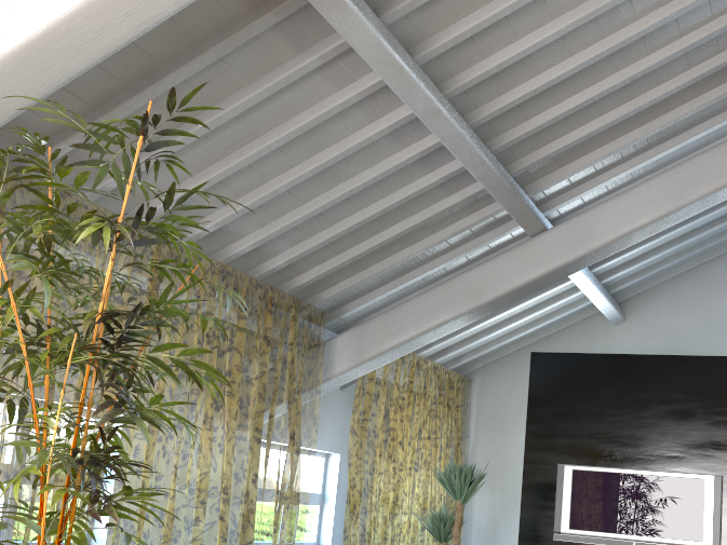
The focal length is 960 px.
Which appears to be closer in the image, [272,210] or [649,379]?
[272,210]

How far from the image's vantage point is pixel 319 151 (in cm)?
560

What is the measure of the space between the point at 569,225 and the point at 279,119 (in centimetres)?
263

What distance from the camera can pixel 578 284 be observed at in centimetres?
832

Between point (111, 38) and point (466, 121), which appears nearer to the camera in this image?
point (111, 38)

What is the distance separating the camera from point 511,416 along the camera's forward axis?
33.1ft

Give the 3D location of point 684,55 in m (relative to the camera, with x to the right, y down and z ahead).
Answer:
(1.99, -1.35, 5.95)

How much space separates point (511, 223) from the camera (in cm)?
731

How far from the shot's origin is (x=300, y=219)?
20.1ft

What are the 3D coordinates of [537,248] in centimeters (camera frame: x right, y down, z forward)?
(127, -17, 697)

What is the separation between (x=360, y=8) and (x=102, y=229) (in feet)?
5.49

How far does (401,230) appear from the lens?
22.1 ft

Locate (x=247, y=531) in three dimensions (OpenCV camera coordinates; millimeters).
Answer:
(-1626, 3647, 13378)

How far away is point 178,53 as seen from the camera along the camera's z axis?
4.50m

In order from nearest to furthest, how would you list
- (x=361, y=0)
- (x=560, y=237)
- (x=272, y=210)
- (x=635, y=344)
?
1. (x=361, y=0)
2. (x=272, y=210)
3. (x=560, y=237)
4. (x=635, y=344)

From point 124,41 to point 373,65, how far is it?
4.71 ft

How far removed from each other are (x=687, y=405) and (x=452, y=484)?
2.16m

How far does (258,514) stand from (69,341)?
25.6 feet

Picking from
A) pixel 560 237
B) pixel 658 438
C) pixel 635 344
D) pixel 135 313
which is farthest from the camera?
pixel 635 344

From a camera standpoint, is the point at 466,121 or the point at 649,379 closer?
the point at 466,121

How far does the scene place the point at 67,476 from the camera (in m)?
3.25

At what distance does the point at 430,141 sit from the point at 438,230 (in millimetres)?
1338

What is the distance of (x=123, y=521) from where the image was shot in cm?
918
